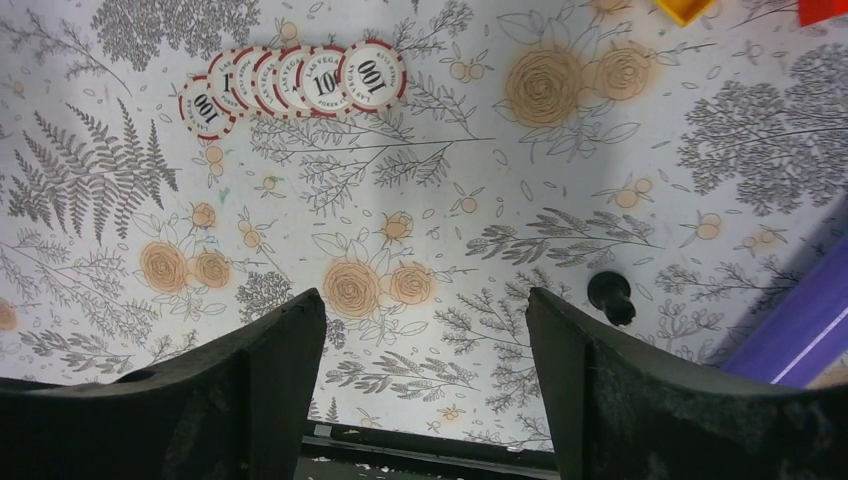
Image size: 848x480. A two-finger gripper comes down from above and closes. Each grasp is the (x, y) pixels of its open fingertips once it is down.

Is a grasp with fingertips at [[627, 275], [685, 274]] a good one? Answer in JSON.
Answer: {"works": false, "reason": "finger_hits_object"}

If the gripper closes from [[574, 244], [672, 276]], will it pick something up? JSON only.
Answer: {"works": false, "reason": "slips"}

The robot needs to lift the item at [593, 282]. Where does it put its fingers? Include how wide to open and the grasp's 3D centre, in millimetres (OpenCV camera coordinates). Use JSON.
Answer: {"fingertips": [[583, 289], [638, 293]], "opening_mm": 31, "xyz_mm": [106, 27, 250]}

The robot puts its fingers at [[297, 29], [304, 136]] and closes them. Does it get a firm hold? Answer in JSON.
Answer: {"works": true}

